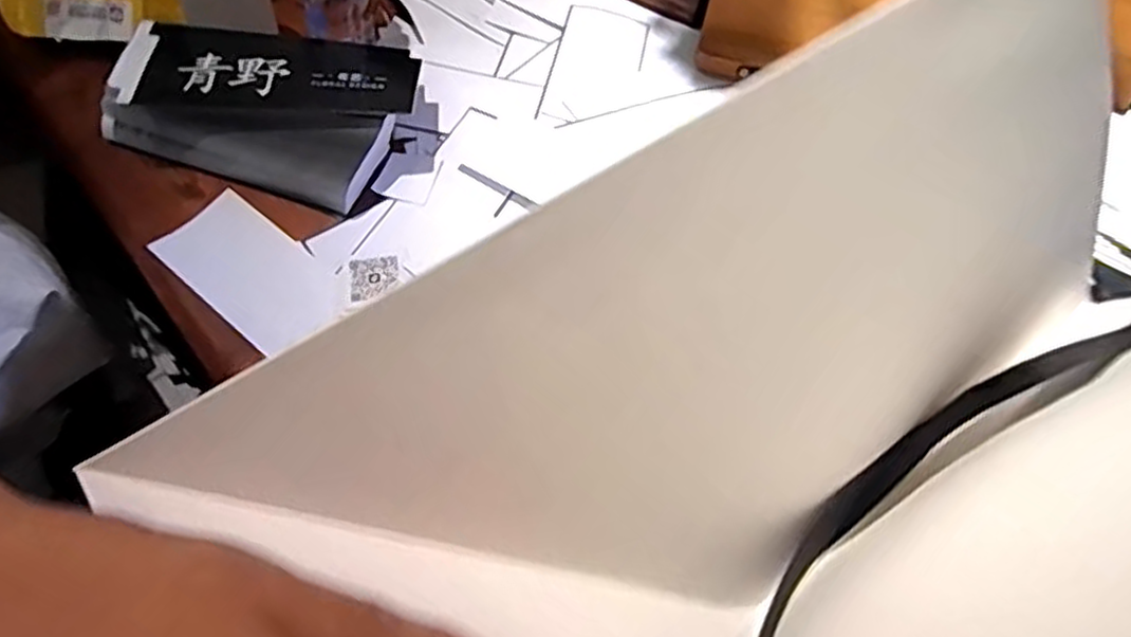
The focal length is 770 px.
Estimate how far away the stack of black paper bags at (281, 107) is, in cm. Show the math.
Edge pixels: (119, 56), (390, 141)
Actual size: about 21.7 cm
Size in the image = sqrt((390 - 119)^2 + (141 - 56)^2) = 284 px
Distance = focal length * actual size / size in the image = 770 * 21.7 / 284 = 58.8 cm
